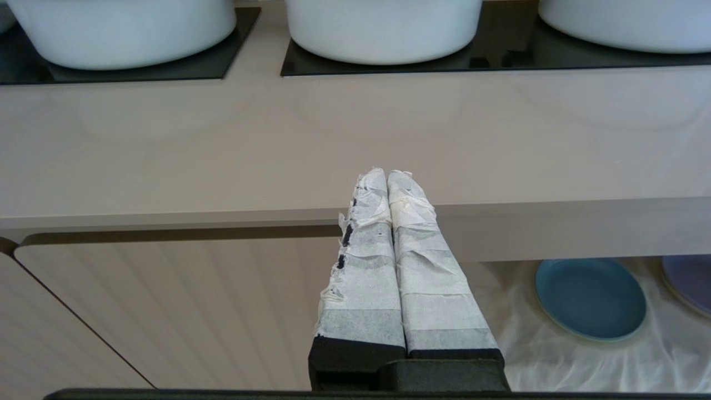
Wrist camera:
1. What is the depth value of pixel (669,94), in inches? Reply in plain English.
Judging by eye, pixel (669,94) is 19 in from the camera.
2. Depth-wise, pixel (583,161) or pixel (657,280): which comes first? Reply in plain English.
Of pixel (583,161) and pixel (657,280), the camera is closer to pixel (583,161).
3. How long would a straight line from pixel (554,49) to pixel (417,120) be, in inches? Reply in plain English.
The estimated distance from pixel (417,120) to pixel (554,49) is 12 in.
